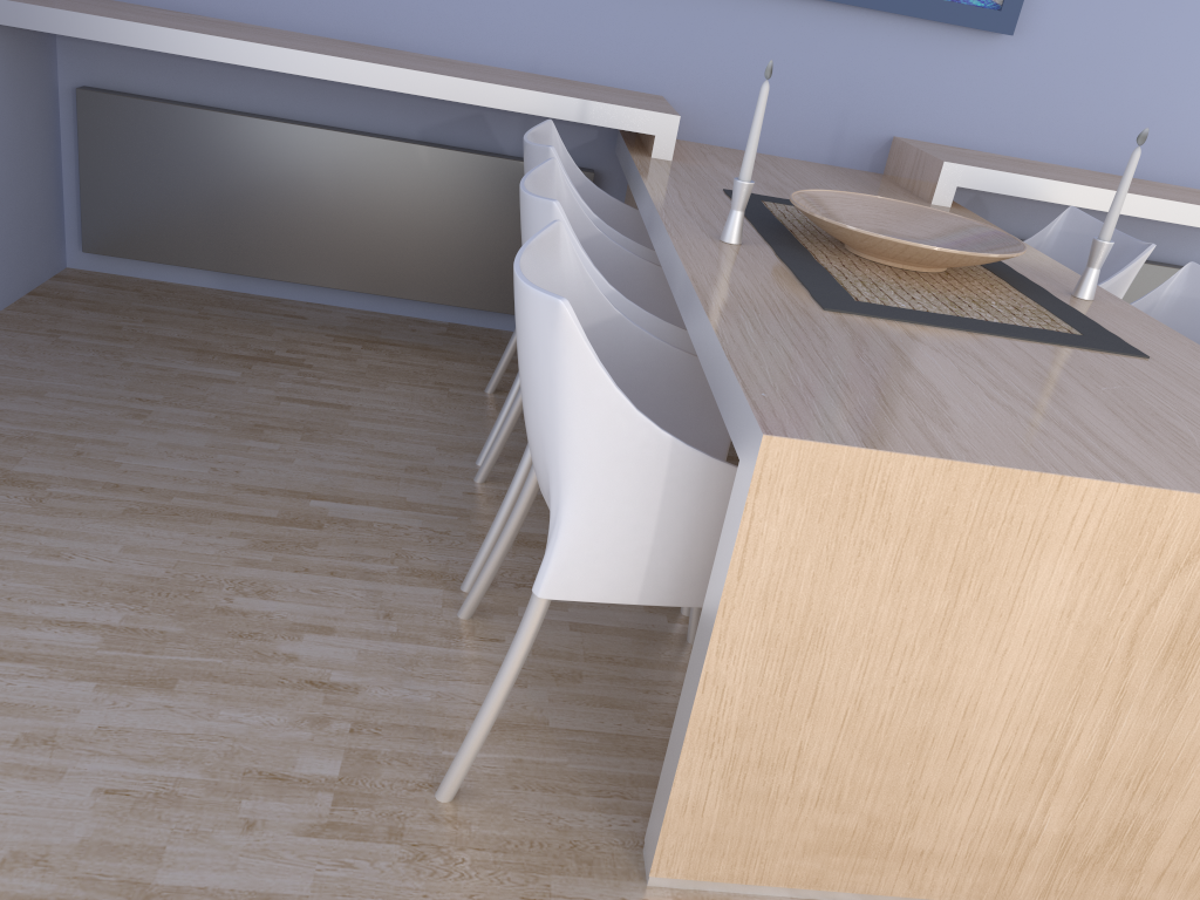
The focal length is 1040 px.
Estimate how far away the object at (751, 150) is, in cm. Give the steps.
Endpoints: (770, 60), (730, 244)
Physical size ≈ 36.5 cm
Size in pixels = √((770 − 730)² + (244 − 60)²) = 188 px
Distance = focal length × physical size ÷ size in pixels = 1040 × 36.5 ÷ 188 = 201.9 cm
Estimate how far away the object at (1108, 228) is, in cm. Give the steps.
Endpoints: (1147, 130), (1082, 299)
Physical size ≈ 36.7 cm
Size in pixels = √((1147 − 1082)² + (299 − 130)²) = 181 px
Distance = focal length × physical size ÷ size in pixels = 1040 × 36.7 ÷ 181 = 210.9 cm
